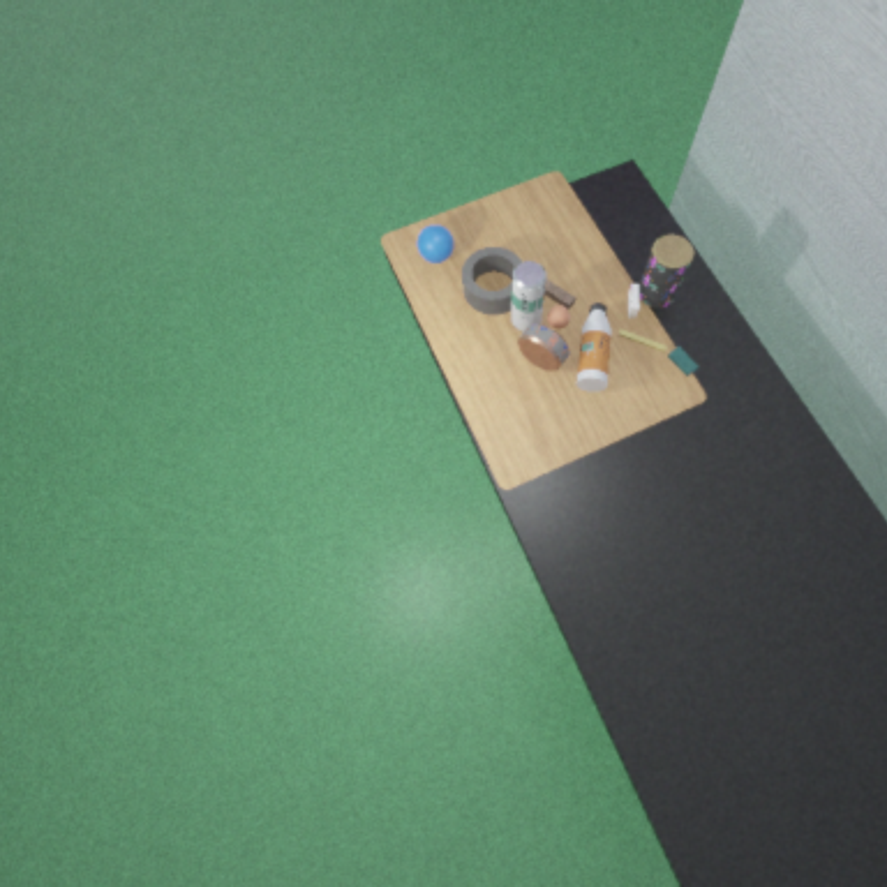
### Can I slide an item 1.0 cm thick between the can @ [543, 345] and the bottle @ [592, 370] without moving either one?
Yes.

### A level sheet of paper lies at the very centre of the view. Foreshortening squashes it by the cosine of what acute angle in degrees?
21°.

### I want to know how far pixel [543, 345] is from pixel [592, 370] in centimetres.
9.1 cm.

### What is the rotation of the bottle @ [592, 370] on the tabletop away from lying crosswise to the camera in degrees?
81°.

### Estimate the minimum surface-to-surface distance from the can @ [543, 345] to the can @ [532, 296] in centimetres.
1.9 cm.

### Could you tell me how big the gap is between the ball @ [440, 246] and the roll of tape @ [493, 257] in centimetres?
4.0 cm.

